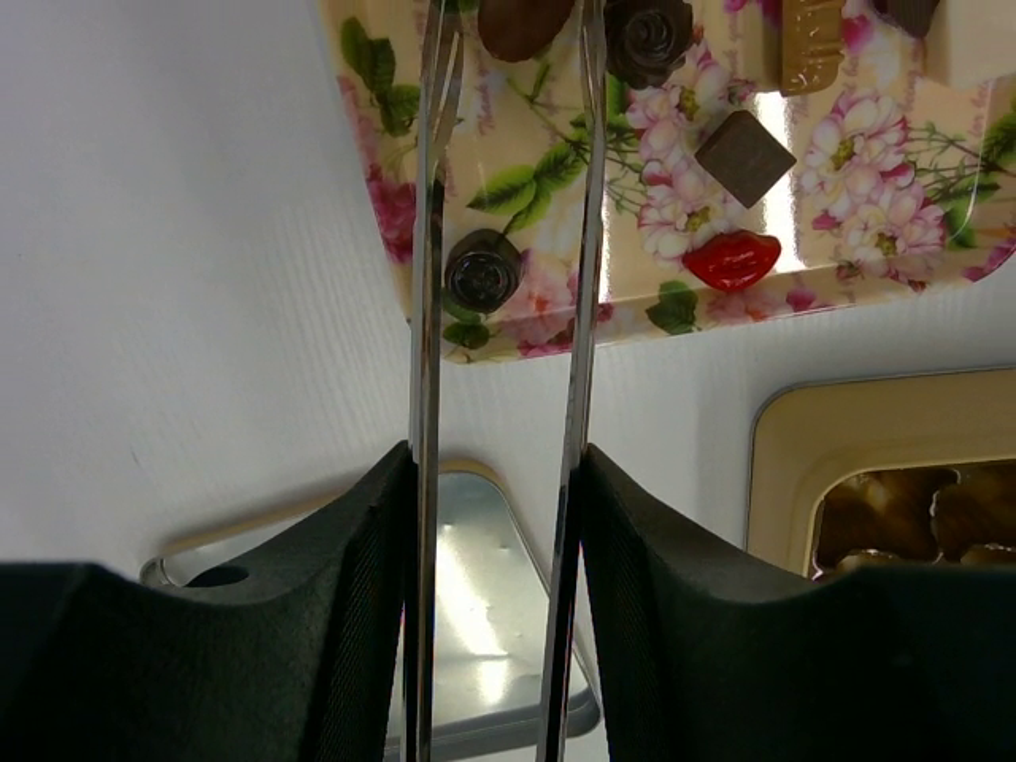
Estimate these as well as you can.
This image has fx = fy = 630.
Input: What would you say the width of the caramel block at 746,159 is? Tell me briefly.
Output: 2.5 cm, roughly.
